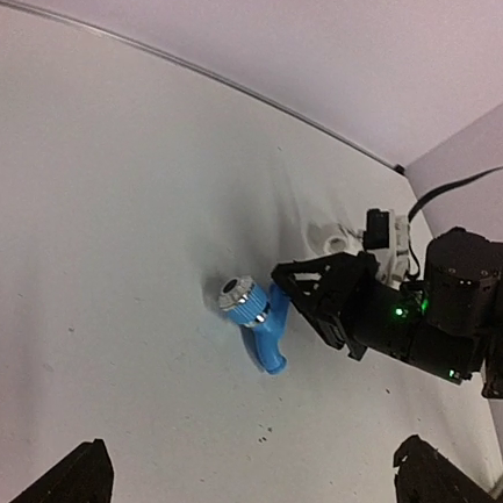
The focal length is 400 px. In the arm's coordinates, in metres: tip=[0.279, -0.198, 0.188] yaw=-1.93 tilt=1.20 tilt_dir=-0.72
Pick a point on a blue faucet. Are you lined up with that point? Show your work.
Blue faucet: at (254, 329)
Spot straight below the gripper: (66, 472)
Gap right in the picture ≈ 0.137 m
Gap up in the picture ≈ 0.142 m
Picture right, in the arm's axes = (cos(yaw), sin(yaw)) = (cos(-1.93), sin(-1.93)) = (-0.352, -0.936)
Picture up, in the arm's axes = (-sin(yaw), cos(yaw)) = (0.936, -0.352)
Move = gap right · picture right + gap up · picture up = 0.137 · (-0.352, -0.936) + 0.142 · (0.936, -0.352) = (0.085, -0.178) m
Goal = tip + move = (0.279, -0.198) + (0.085, -0.178) = (0.364, -0.376) m
Length of the move = √(0.085² + (-0.178)²) = 0.197 m
Lined up (within 0.02 m)? 0.197 ≥ 0.02, so no
